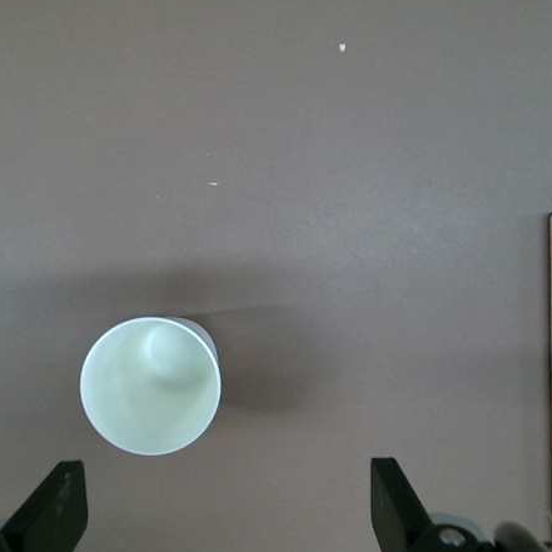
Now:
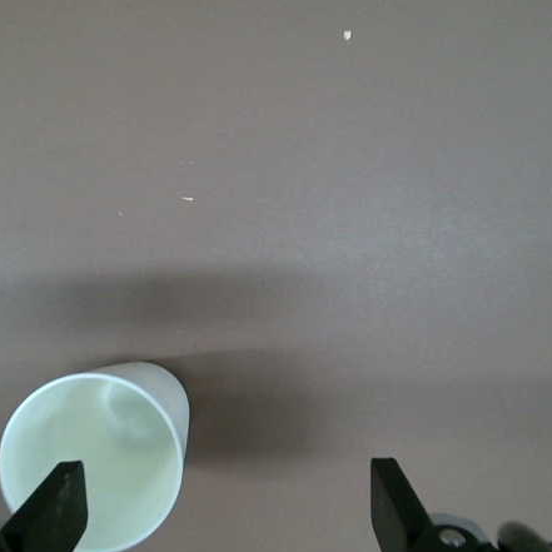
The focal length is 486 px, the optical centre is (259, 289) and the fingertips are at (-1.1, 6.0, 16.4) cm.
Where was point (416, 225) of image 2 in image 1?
[399, 204]
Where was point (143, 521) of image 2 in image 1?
[186, 434]
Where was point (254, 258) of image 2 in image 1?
[268, 232]
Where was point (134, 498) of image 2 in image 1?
[181, 421]
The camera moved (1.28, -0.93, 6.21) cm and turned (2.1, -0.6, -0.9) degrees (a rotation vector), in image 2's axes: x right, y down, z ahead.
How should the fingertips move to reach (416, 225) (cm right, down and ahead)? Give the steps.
Match in image 1: (399, 204)
Lens distortion: small
Corrected for the turn = (399, 204) rotated by (-2.1, 0.6, 0.9) degrees = (405, 224)
Parallax in x = 405 - 416 = -11 px
Pixels from centre = 405 - 259 = 146 px
Depth = (focal length * move right - pixels from centre * move ahead) / parallax = (486 * 1.28 - 146 * 6.21) / (-11) = (622.08 - 906.66) / (-11) = -284.58 / (-11) = 25.9 cm
Right of the camera = (x - centre x) * depth / focal length = (416 - 259) * 25.9 / 486 = 8.4 cm
Down from the camera = (y - centre y) * depth / focal length = (225 - 289) * 25.9 / 486 = -3.4 cm
Offset = (right, down, depth) - fingertips = (8.4, -3.4, 25.9) - (-1.1, 6.0, 16.4) = (9.5, -9.4, 9.5) cm
Between the fingers? no
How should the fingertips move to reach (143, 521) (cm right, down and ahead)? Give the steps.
Match in image 1: (186, 434)
Lens distortion: small
Corrected for the turn = (186, 434) rotated by (-2.1, 0.6, 0.9) degrees = (188, 452)
Parallax in y = 452 - 521 = -69 px
Pixels from centre = 452 - 289 = 163 px
Depth = (focal length * move down - pixels from centre * move ahead) / parallax = (486 * (-0.93) - 163 * 6.21) / (-69) = (-451.98 - 1012.23) / (-69) = -1464.21 / (-69) = 21.2 cm
Right of the camera = (x - centre x) * depth / focal length = (143 - 259) * 21.2 / 486 = -5.1 cm
Down from the camera = (y - centre y) * depth / focal length = (521 - 289) * 21.2 / 486 = 10.1 cm
Offset = (right, down, depth) - fingertips = (-5.1, 10.1, 21.2) - (-1.1, 6.0, 16.4) = (-4.0, 4.1, 4.8) cm
Between the fingers? no
